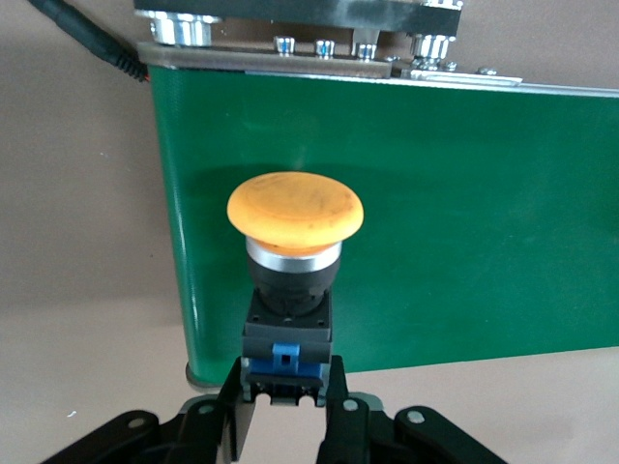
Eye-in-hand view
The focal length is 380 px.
**Let me check the distance from point (533, 286) to the conveyor belt seen at (463, 214). Use mm.**
67 mm

**How far is point (399, 63) from me, looking through this camera? Use mm.**
149 mm

**what is distance of point (559, 50) to the camera
Use mm.**
207 mm

**The conveyor belt seen at (463, 214) is how far from the camera? Use mm.**
163 mm

**What distance separates point (533, 286) from the camera? Use mm.**
193 mm

**distance camera point (50, 444)
Use mm.**
291 mm

